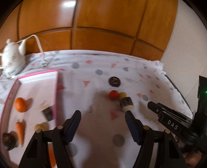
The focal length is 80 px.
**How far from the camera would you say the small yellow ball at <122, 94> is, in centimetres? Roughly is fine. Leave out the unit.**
22

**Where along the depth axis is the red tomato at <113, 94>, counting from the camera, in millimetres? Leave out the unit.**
217

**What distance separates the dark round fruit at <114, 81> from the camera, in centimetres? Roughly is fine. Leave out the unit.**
26

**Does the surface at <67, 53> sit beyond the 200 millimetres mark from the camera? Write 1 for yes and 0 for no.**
1

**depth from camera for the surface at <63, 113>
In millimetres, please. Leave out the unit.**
160

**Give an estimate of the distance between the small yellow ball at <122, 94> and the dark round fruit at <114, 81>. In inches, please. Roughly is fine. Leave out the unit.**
2

